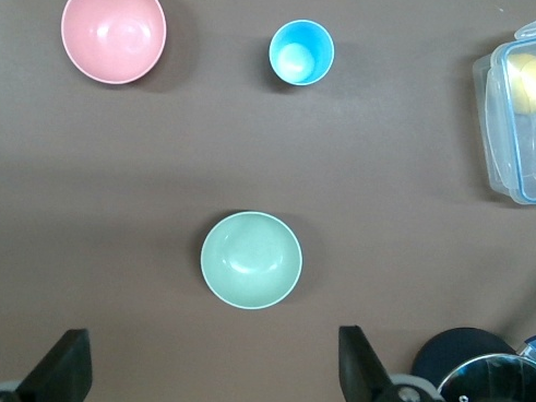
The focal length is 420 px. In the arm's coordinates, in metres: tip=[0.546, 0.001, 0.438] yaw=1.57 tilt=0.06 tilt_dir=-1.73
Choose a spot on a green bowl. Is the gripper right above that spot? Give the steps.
Green bowl: pixel (252, 252)
Where the gripper would land: (251, 187)
Error right in the image ~ 0.001 m
Error up in the image ~ -0.095 m
Image right, in the arm's axes = (cos(yaw), sin(yaw)) = (cos(1.57), sin(1.57)) = (0.001, 1.000)
Image up, in the arm's axes = (-sin(yaw), cos(yaw)) = (-1.000, 0.001)
Move = error right * image right + error up * image up = 0.001 * (0.001, 1.000) + (-0.095) * (-1.000, 0.001) = (0.095, 0.001) m
Target = tip + move = (0.546, 0.001) + (0.095, 0.001) = (0.641, 0.002) m
Distance to move = sqrt(0.095**2 + 0.001**2) = 0.095 m
Lined up (within 0.02 m)? 0.095 >= 0.02, so no
